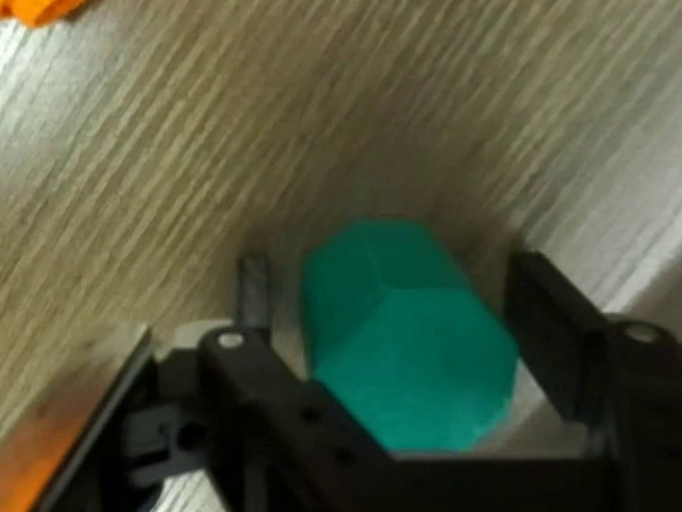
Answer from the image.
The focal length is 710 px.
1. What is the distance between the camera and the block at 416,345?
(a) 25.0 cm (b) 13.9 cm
b
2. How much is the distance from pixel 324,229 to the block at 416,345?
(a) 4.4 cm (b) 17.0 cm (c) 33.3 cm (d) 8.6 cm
a
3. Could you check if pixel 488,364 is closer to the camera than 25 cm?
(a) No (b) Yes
b
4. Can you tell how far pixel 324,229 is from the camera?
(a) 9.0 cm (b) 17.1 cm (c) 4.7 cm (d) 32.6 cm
b
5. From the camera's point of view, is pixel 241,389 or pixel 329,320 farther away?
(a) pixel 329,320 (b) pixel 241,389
a
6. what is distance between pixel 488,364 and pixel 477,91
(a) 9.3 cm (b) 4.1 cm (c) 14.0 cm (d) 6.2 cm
d
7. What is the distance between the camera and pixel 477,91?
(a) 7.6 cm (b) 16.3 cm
b
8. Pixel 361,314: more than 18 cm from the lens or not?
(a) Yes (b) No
b
